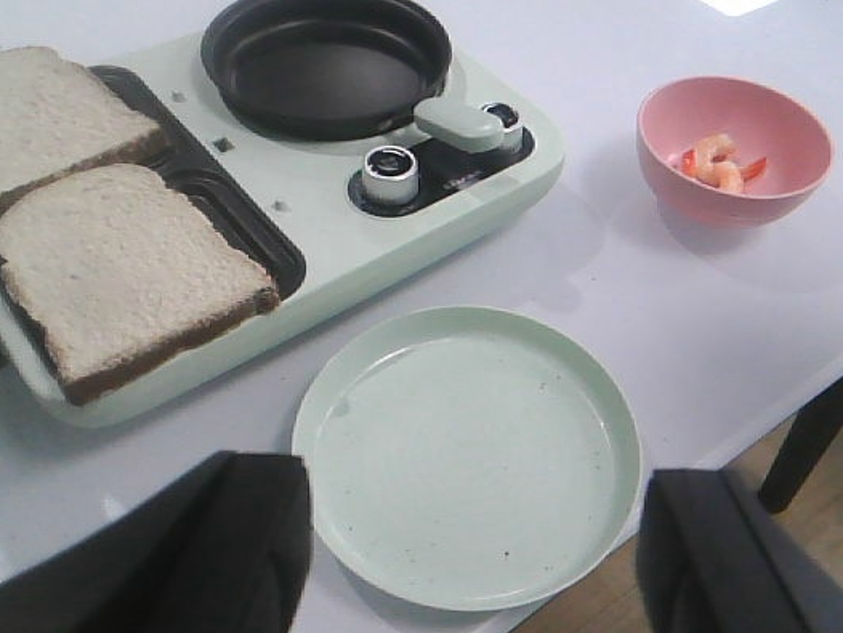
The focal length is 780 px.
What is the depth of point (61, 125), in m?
0.476
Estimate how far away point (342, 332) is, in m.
0.480
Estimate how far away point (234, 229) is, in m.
0.453
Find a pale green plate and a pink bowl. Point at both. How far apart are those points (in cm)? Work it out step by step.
Pale green plate: pixel (468, 443), depth: about 43.5 cm
Pink bowl: pixel (766, 122), depth: about 58.6 cm
Gap across the image: about 30.7 cm
Depth gap = 58.6 - 43.5 = 15.1 cm
Straight-line distance = sqrt(gap across the image^2 + depth gap^2) = sqrt(30.7^2 + 15.1^2) = 34.2 cm
